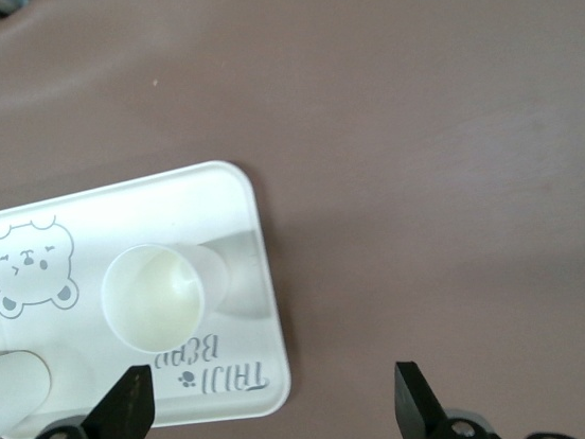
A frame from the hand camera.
(1) Tell me the end-effector-frame translation to the tray at (229, 373). Measure in cm.
Solution: Left by 5.1 cm, down by 9.7 cm, forward by 18.8 cm
(2) Distance, please: fingertips to the cup at (3, 388). Measure in cm.
Solution: Approx. 32.4 cm
